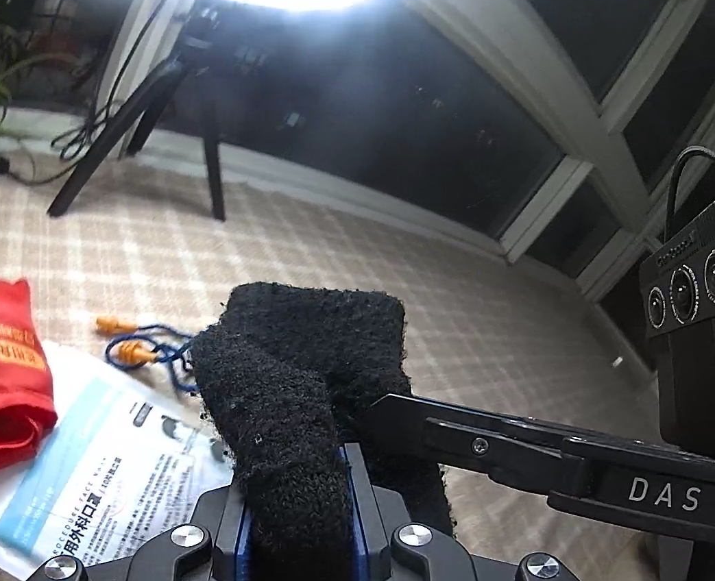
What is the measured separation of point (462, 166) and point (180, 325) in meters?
0.646

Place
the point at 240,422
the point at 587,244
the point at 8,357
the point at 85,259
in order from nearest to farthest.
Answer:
1. the point at 240,422
2. the point at 8,357
3. the point at 85,259
4. the point at 587,244

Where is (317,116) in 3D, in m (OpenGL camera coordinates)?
(-0.049, 0.242, -0.551)

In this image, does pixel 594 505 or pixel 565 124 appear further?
pixel 565 124

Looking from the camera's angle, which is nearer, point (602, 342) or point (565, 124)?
point (565, 124)

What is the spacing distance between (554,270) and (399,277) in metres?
0.993

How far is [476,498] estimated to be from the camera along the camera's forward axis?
11.99 inches

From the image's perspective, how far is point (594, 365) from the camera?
863 mm

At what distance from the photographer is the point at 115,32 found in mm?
338

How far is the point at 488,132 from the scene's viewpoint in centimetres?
72.8

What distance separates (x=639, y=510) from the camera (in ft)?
0.220

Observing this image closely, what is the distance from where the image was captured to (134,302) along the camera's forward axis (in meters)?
0.262

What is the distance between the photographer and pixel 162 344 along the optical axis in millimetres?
234

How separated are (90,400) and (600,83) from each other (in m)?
1.057

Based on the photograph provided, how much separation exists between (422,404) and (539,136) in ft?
2.780

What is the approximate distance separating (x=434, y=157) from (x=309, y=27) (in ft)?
1.110

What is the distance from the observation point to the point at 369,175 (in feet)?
2.220

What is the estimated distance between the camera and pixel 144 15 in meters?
0.315

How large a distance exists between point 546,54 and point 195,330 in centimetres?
66.4

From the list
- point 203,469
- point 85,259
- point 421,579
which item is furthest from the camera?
point 85,259

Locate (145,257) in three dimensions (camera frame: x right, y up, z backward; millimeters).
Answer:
(-165, 30, -304)

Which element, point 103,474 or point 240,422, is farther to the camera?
point 103,474

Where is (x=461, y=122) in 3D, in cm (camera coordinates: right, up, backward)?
(18.4, 29.3, -68.3)
